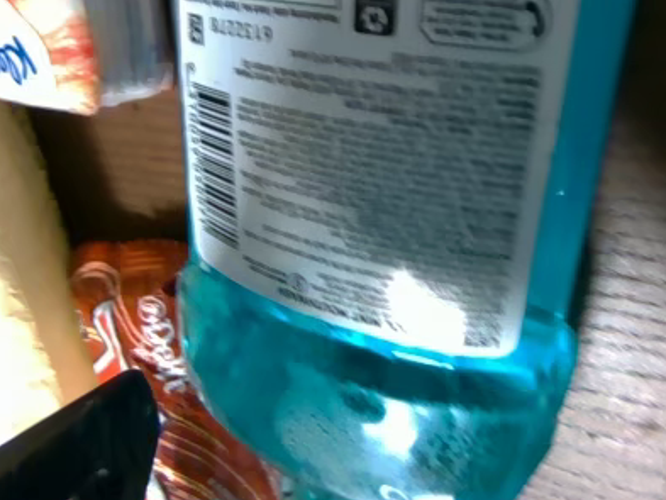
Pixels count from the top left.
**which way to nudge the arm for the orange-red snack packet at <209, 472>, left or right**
left

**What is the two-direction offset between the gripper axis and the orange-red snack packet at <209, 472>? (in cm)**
left: 5.1 cm, down: 4.6 cm

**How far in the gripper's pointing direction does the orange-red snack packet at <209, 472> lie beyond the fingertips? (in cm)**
2.4 cm

